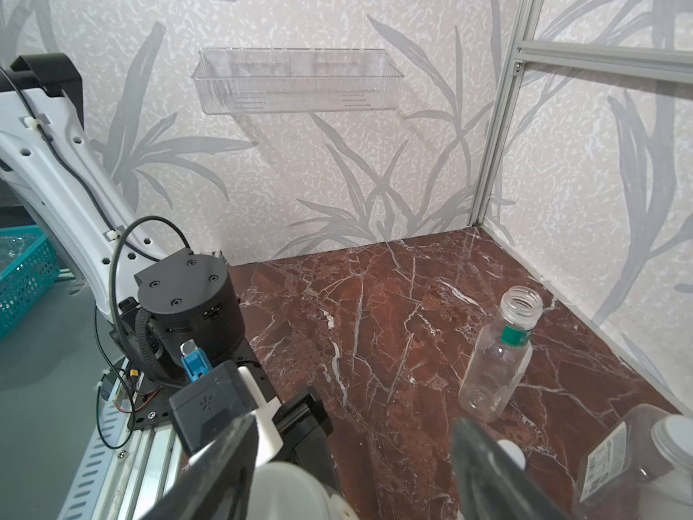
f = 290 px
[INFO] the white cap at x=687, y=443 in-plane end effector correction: 283 mm to the right; 150 mm down
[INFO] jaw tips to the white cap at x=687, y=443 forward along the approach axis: 98 mm
